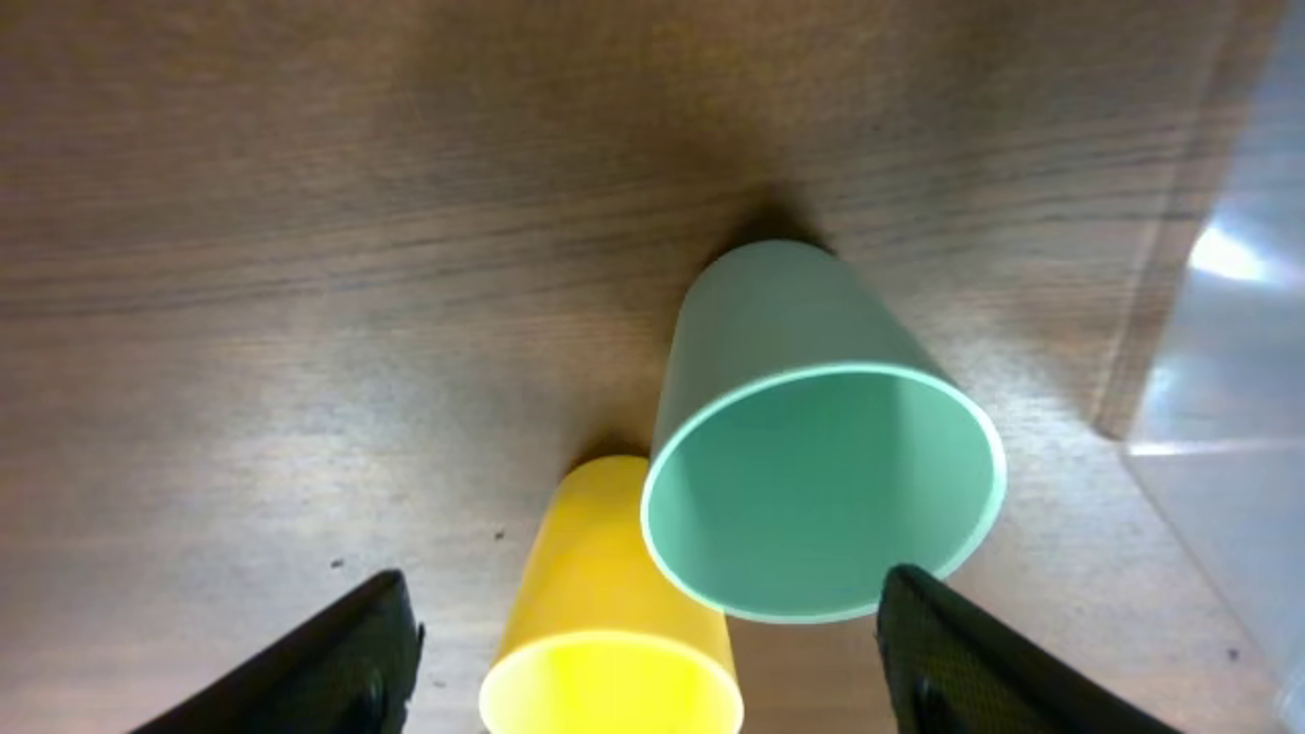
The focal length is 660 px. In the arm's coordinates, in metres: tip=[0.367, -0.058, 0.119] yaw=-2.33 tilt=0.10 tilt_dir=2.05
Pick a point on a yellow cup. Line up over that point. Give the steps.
Yellow cup: pixel (614, 663)
Where the gripper would land: (660, 410)
Gap right in the picture ~ -0.016 m
Gap up in the picture ~ -0.136 m
Picture right, in the arm's axes = (cos(yaw), sin(yaw)) = (cos(-2.33), sin(-2.33)) = (-0.688, -0.725)
Picture up, in the arm's axes = (-sin(yaw), cos(yaw)) = (0.725, -0.688)
Move = gap right * picture right + gap up * picture up = -0.016 * (-0.688, -0.725) + (-0.136) * (0.725, -0.688) = (-0.088, 0.105) m
Target = tip + move = (0.367, -0.058) + (-0.088, 0.105) = (0.279, 0.047) m
Distance to move = sqrt((-0.088)**2 + 0.105**2) = 0.137 m
Lined up before the move (within 0.02 m)? 0.137 >= 0.02, so no
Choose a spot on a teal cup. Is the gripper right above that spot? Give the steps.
Teal cup: pixel (826, 478)
Where the gripper would land: (660, 410)
Gap right in the picture ~ 0.047 m
Gap up in the picture ~ -0.046 m
Picture right, in the arm's axes = (cos(yaw), sin(yaw)) = (cos(-2.33), sin(-2.33)) = (-0.688, -0.725)
Picture up, in the arm's axes = (-sin(yaw), cos(yaw)) = (0.725, -0.688)
Move = gap right * picture right + gap up * picture up = 0.047 * (-0.688, -0.725) + (-0.046) * (0.725, -0.688) = (-0.066, -0.002) m
Target = tip + move = (0.367, -0.058) + (-0.066, -0.002) = (0.301, -0.060) m
Distance to move = sqrt((-0.066)**2 + (-0.002)**2) = 0.066 m
Lined up (within 0.02 m)? 0.066 >= 0.02, so no
